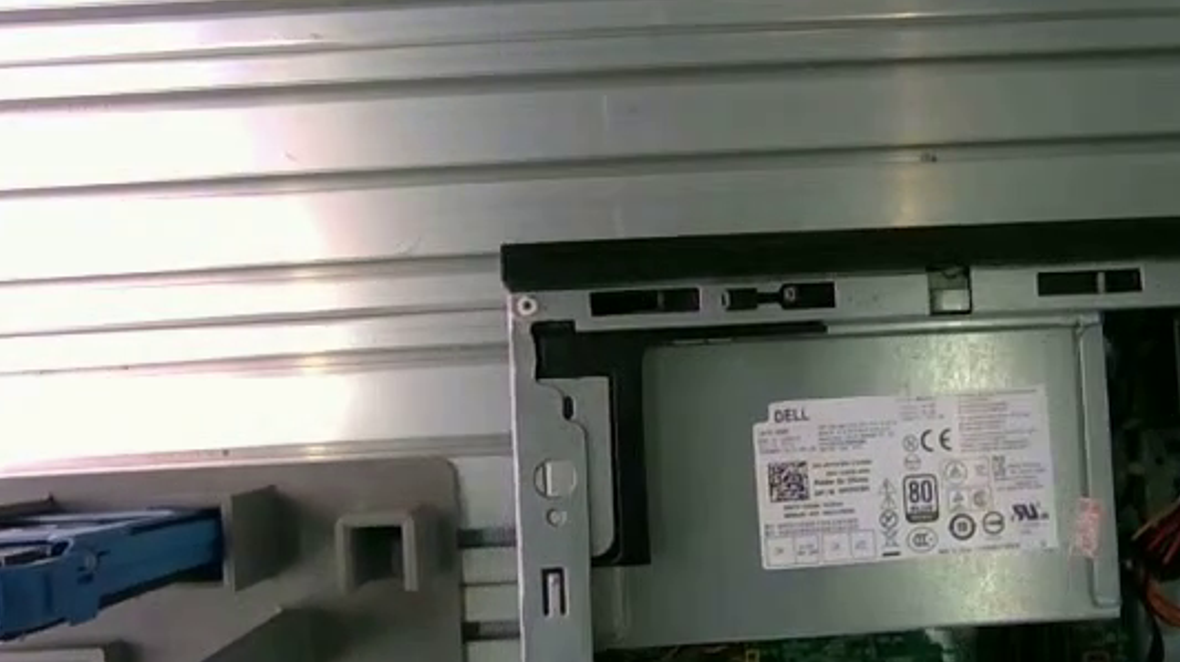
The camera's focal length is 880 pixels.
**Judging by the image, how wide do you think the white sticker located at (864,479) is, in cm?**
4.1cm.

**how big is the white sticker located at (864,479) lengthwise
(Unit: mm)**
77mm.

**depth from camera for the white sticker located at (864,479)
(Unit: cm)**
22.3cm.

